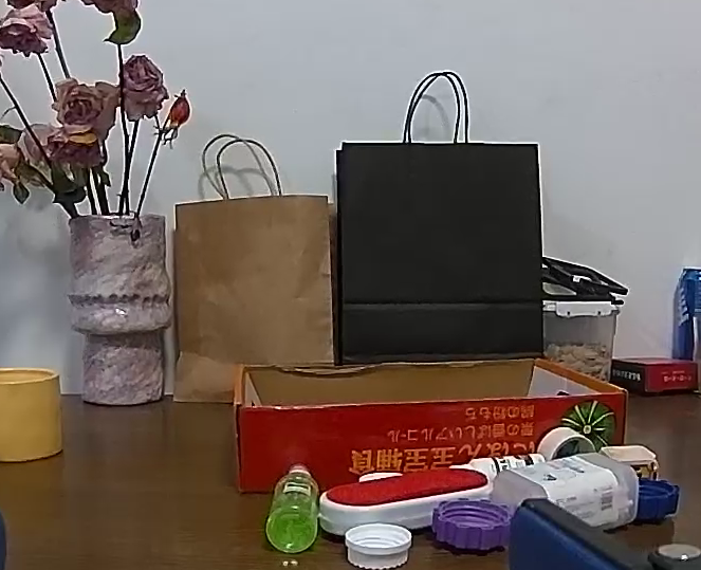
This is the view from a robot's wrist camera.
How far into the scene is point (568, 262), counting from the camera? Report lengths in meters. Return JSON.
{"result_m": 1.100}
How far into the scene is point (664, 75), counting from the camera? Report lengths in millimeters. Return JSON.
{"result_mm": 1096}
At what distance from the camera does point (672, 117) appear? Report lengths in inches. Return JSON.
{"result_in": 43.3}
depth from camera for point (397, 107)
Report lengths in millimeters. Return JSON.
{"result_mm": 1078}
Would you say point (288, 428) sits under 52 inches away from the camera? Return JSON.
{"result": true}
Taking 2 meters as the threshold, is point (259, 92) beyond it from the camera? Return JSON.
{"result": false}
